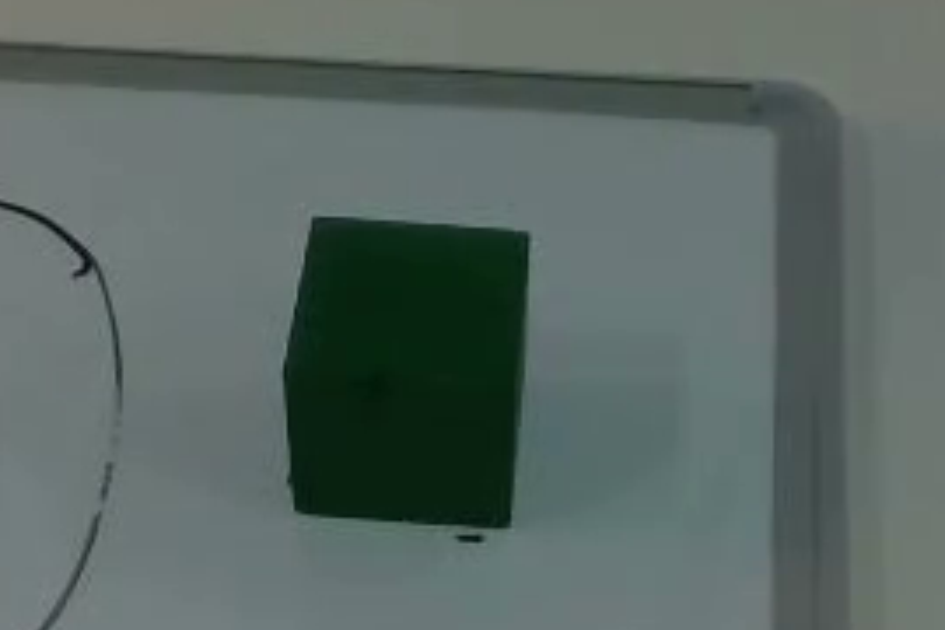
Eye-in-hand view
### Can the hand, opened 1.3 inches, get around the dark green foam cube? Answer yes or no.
No

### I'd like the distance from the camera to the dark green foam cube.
About 18.0 inches.

